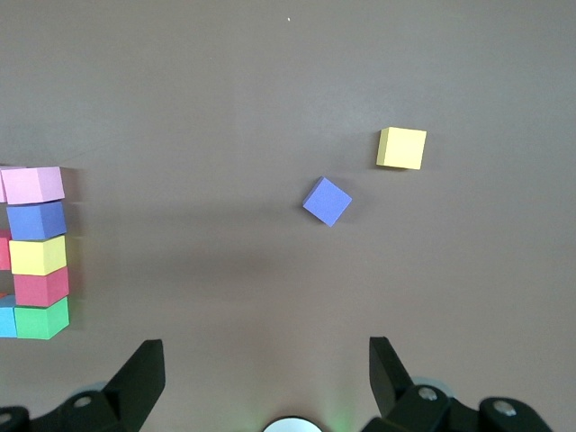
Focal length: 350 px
Any idea how wide the purple block located at (327, 202) is (millimetres)? No need to be exact. Just the number.
63
need distance the pink foam cube located at (4, 233) to the yellow block located at (400, 148)
(in millimetres) No need to be exact. Just the number.
730
